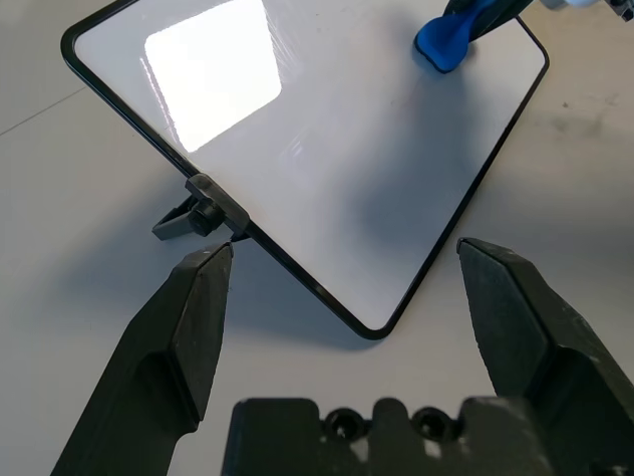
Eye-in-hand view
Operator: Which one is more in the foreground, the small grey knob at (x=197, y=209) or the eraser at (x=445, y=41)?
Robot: The small grey knob
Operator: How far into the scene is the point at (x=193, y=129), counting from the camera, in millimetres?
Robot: 108 millimetres
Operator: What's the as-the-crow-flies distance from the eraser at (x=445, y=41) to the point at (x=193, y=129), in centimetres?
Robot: 10.8 centimetres
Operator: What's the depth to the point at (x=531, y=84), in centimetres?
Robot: 19.1 centimetres
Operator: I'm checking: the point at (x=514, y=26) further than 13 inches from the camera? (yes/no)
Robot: No
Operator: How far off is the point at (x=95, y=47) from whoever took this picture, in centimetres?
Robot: 10.0 centimetres
